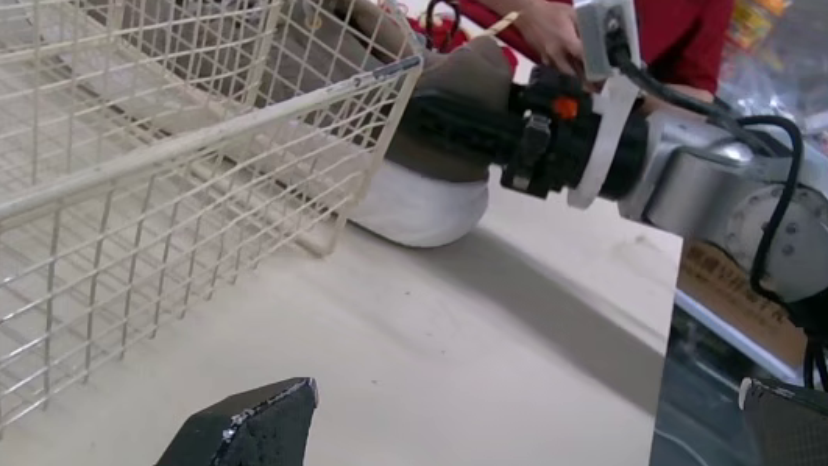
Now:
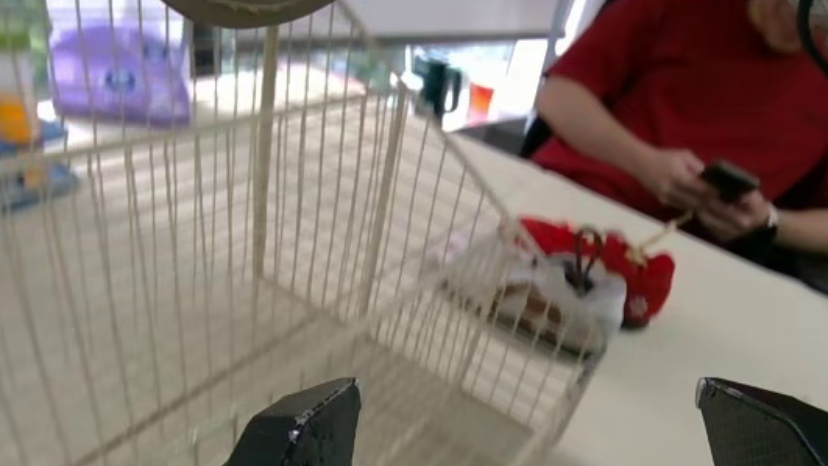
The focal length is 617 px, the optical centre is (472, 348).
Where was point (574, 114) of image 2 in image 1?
out of view
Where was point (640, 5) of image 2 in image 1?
out of view
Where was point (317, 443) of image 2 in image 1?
on the gripper
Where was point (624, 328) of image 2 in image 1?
hidden
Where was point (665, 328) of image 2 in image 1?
hidden
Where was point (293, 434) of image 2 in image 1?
on the gripper
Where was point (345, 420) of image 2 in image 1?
on the gripper
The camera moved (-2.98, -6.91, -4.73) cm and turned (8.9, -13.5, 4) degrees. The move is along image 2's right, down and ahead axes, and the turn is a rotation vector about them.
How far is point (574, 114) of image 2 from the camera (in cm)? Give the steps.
Same point in image 1: out of view, so can't triangulate
Estimated depth ≈ 95.9 cm
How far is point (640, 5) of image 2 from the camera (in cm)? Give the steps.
Same point in image 1: out of view, so can't triangulate
Estimated depth ≈ 92.7 cm
